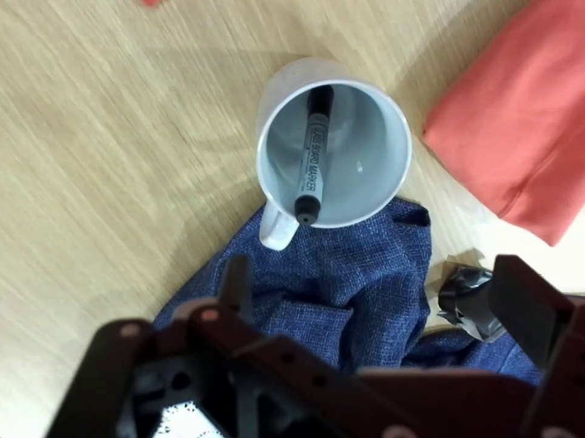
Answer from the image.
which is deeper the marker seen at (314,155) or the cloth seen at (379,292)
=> The cloth
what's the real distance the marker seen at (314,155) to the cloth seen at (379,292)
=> 7.1 inches
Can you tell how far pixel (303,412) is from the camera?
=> 3.1 inches
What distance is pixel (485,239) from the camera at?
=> 16.7 inches
